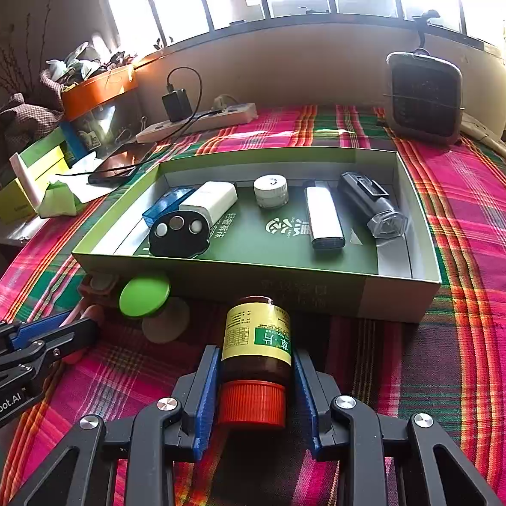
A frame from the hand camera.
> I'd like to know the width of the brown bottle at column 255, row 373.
Around 0.029 m.
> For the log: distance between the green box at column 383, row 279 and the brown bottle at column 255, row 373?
Around 0.068 m.
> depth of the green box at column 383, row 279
Around 0.105 m.
